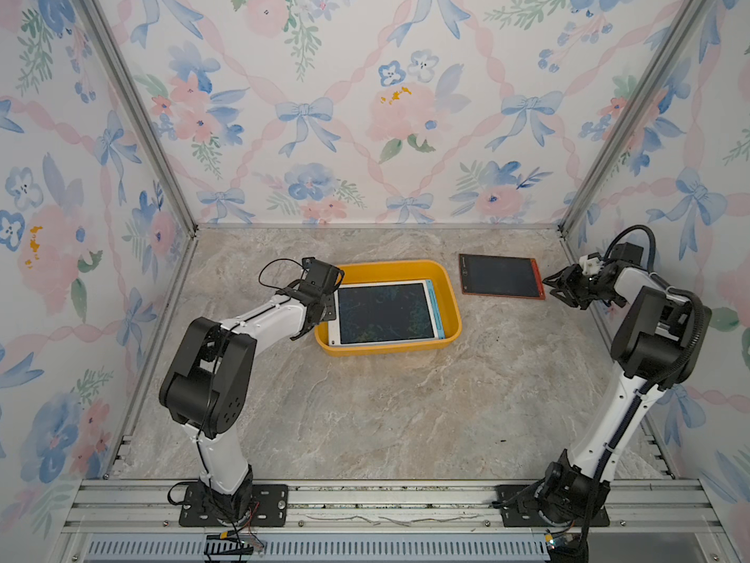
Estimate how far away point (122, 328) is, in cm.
91.5
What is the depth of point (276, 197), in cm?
118.2
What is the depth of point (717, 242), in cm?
75.3
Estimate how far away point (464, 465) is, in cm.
80.7
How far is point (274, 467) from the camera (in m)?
0.802
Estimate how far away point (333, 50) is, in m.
0.872
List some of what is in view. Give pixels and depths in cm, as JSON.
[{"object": "aluminium front rail frame", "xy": [326, 521], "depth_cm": 74.3}]
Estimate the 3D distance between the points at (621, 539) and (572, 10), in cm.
104.2
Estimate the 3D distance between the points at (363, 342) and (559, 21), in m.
0.817
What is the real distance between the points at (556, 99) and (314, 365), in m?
0.869
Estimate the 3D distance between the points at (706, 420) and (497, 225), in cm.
69.6
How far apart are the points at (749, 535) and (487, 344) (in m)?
0.539
